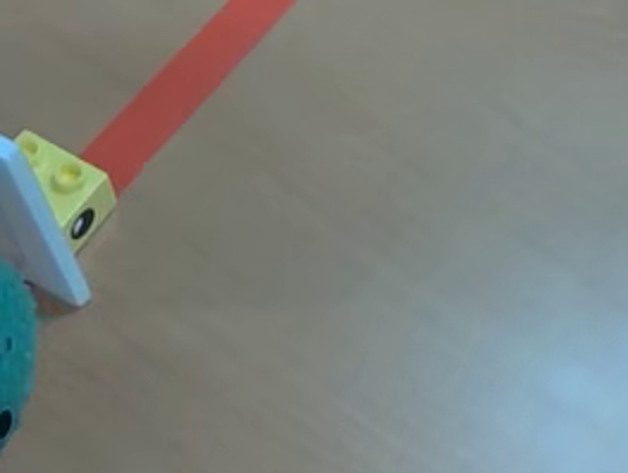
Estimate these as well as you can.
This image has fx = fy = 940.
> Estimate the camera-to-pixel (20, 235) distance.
approximately 288 millimeters
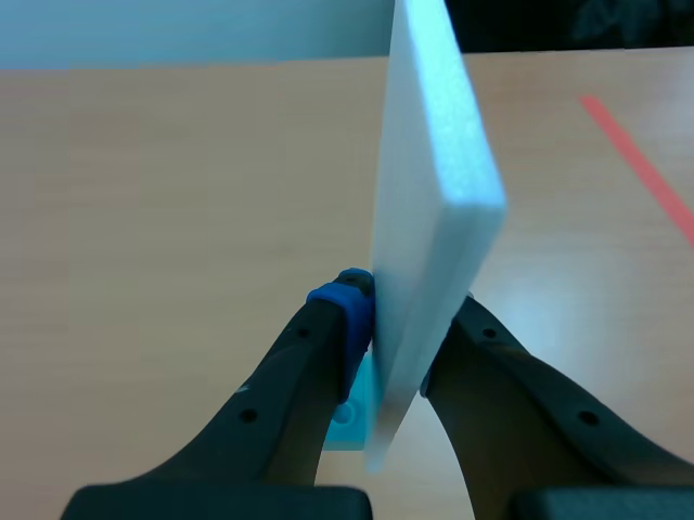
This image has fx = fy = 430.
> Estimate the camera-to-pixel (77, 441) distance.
approximately 215 millimeters
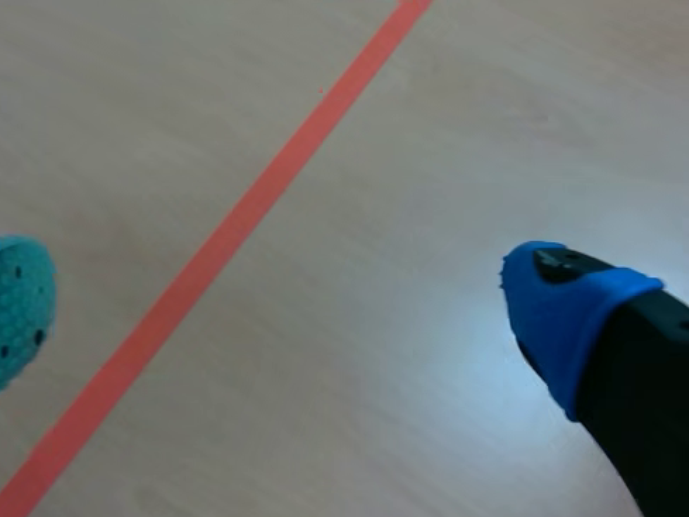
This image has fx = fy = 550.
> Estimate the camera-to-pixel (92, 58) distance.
approximately 410 millimeters
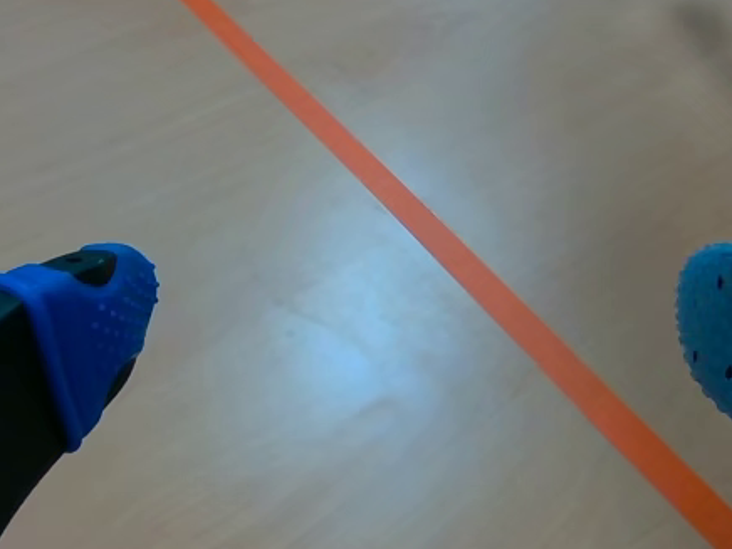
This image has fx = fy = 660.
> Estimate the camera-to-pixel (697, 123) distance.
approximately 427 millimeters
